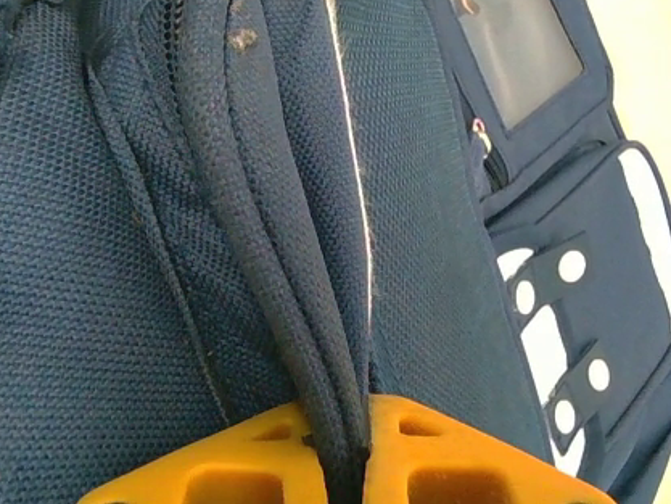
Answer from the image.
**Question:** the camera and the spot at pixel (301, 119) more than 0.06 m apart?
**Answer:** yep

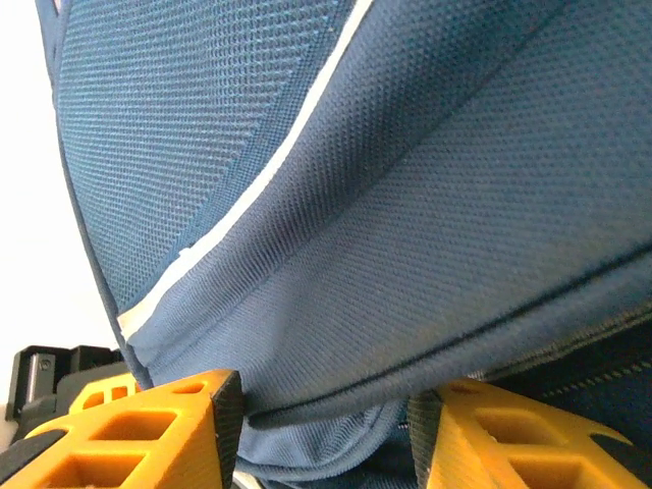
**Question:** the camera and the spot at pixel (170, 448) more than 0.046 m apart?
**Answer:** yep

